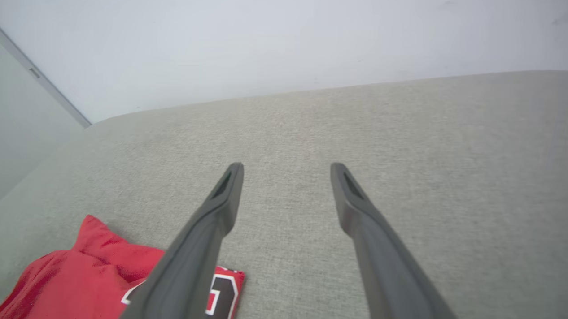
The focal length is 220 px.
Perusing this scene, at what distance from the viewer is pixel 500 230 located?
6.43 inches

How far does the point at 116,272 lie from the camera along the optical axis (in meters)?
0.187

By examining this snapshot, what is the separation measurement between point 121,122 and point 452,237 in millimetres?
668

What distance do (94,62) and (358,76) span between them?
823 mm

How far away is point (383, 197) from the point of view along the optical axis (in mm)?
205

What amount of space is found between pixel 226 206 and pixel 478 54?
59.3 cm

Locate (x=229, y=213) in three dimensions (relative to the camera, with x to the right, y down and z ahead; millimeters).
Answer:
(-21, 21, 85)

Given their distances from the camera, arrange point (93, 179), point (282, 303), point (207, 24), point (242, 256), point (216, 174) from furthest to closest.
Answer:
1. point (207, 24)
2. point (93, 179)
3. point (216, 174)
4. point (242, 256)
5. point (282, 303)

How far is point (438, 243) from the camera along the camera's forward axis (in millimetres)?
168

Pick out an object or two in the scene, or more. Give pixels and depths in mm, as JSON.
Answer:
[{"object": "grey cushion", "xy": [424, 141], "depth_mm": 241}]

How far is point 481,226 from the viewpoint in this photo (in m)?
0.169

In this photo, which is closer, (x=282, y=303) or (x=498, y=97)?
(x=282, y=303)

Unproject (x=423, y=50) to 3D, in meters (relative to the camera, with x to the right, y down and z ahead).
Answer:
(0.295, -0.231, 0.451)

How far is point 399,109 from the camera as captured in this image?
0.969ft

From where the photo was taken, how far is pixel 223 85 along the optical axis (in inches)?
24.70

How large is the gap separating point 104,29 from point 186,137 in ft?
1.727

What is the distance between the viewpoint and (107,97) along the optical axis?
79.3cm

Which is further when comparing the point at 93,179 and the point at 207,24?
the point at 207,24
